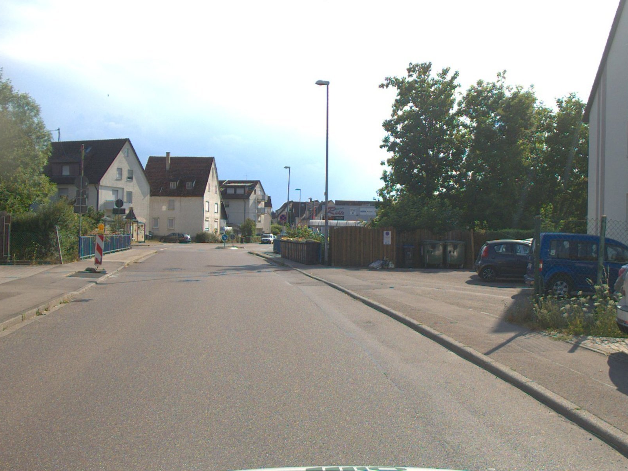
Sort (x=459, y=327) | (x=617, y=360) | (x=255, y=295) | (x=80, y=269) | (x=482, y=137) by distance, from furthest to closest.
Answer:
(x=482, y=137) > (x=80, y=269) > (x=255, y=295) > (x=459, y=327) > (x=617, y=360)

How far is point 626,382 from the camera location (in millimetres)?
6584

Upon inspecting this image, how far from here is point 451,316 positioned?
11651 millimetres

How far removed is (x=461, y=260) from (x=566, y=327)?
20.9 m

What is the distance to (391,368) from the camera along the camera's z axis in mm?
7758

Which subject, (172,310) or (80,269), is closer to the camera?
(172,310)

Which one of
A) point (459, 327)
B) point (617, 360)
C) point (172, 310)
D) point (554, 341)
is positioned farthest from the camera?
point (172, 310)

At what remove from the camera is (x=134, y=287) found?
18.9 metres

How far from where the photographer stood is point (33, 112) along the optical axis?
1617 inches

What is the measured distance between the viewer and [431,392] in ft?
21.7

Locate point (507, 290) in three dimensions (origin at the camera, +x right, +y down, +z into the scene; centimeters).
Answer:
(616, 166, 2007)

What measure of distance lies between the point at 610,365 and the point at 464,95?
35532mm

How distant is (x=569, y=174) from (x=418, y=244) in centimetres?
1358

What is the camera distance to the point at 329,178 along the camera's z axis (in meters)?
29.4

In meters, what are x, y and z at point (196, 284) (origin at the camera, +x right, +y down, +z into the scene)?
(-3.60, 1.43, 19.54)

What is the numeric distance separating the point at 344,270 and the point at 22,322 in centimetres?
1624

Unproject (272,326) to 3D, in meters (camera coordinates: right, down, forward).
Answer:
(-0.72, 1.52, 11.09)

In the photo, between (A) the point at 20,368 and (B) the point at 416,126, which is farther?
(B) the point at 416,126

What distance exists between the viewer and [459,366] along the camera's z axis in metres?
7.92

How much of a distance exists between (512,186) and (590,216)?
28.3ft

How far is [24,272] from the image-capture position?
22343mm

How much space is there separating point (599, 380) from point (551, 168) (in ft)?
116

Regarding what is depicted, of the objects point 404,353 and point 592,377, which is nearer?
point 592,377
